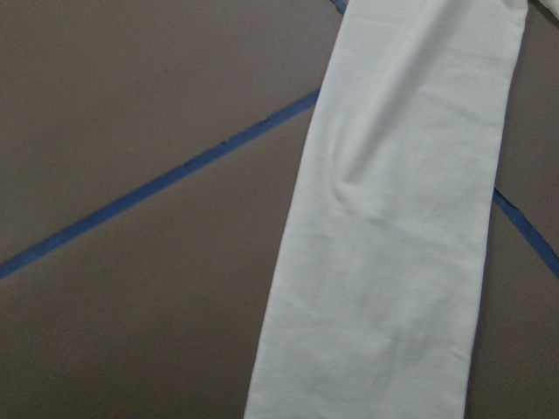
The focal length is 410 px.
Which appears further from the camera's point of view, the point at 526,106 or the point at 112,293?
the point at 526,106

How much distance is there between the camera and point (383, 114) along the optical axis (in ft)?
0.929

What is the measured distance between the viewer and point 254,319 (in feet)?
0.821

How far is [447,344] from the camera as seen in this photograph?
0.240 metres

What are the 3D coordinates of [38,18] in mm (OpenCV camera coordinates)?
(-192, -154, 322)

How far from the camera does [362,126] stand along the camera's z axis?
0.281 m

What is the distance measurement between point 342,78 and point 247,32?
0.273 feet

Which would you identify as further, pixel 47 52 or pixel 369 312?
pixel 47 52

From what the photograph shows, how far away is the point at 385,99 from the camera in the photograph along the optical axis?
28.7 cm

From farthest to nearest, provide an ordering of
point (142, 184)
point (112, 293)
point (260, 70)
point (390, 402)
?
point (260, 70), point (142, 184), point (112, 293), point (390, 402)

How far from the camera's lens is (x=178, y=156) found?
284mm

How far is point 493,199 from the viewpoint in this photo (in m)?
0.269

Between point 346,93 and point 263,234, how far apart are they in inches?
4.64

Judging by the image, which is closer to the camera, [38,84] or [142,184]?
[142,184]

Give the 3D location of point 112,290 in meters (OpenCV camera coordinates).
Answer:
(-0.106, 0.050, 0.258)

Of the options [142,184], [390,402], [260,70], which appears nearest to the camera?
[390,402]

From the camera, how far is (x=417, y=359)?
0.782 ft

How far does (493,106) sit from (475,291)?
0.435 feet

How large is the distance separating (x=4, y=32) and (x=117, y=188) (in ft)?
0.557

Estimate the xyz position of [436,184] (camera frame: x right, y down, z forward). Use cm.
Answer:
(10.4, -1.8, 27.0)

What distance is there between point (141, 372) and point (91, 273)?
70mm

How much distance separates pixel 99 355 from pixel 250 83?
0.686 ft

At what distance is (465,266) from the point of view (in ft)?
0.832
